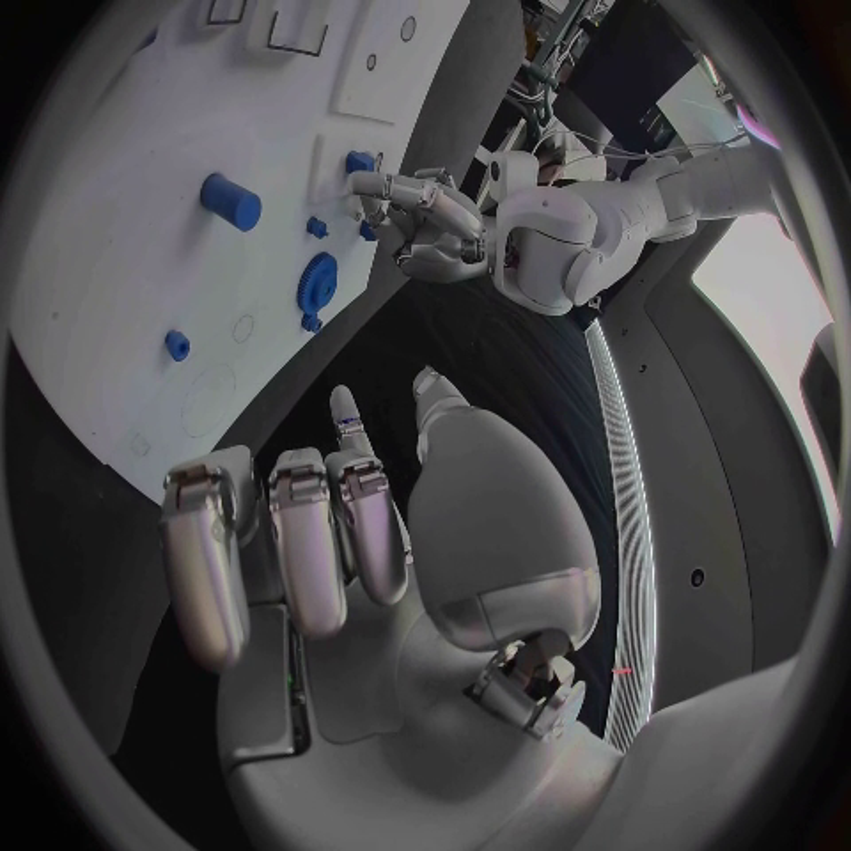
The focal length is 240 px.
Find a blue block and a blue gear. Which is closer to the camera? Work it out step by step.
Blue block: at (238, 199), depth ≈ 7.4 cm
Blue gear: at (318, 284), depth ≈ 23.2 cm
Comparison: 7.4 < 23.2
Closer to the camera: blue block
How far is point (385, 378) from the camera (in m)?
0.871
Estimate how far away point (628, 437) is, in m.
1.375
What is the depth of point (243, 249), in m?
0.130
